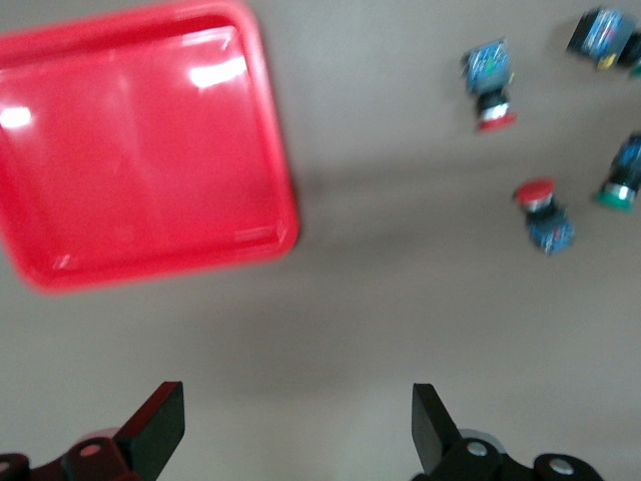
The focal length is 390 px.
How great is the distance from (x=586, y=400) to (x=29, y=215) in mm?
759

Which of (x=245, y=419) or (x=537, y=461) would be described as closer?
(x=537, y=461)

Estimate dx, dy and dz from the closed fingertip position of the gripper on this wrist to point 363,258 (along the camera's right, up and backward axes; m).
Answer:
(0.058, 0.046, -0.304)

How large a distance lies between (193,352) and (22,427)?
295 mm

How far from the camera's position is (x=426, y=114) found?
0.413 meters

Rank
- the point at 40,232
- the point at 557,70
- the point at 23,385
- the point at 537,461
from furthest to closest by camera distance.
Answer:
the point at 23,385 > the point at 40,232 > the point at 557,70 > the point at 537,461

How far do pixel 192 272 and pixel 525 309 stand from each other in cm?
42.0

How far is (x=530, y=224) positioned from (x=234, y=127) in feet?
1.141

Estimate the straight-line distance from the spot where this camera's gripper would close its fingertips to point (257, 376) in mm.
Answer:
390

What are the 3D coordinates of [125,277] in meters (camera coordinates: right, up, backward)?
(-0.232, -0.038, -0.453)

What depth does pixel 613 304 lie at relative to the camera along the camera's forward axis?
487 mm

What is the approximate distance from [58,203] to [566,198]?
1.926 ft

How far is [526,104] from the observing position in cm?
40.9

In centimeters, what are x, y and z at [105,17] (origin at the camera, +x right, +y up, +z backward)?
(-20.4, 21.3, -36.0)

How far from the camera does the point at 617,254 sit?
464mm

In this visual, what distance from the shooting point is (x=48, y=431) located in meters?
0.564

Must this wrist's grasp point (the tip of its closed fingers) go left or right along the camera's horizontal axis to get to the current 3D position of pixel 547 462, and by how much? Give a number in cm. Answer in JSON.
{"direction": "right", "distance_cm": 6.7}

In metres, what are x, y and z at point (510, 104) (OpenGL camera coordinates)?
(0.198, 0.149, -0.409)

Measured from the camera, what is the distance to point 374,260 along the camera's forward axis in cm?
46.9

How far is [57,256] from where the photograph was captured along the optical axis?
469 millimetres

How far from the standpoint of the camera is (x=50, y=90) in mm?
405

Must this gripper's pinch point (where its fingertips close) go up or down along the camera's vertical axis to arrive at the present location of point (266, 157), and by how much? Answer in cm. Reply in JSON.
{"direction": "up", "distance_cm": 15.8}

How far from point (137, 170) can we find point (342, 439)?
0.455 m

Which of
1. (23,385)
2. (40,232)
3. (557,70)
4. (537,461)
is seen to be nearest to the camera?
(537,461)

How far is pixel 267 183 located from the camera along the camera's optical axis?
437 mm

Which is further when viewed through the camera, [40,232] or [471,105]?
[40,232]

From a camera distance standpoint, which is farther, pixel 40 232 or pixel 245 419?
pixel 245 419
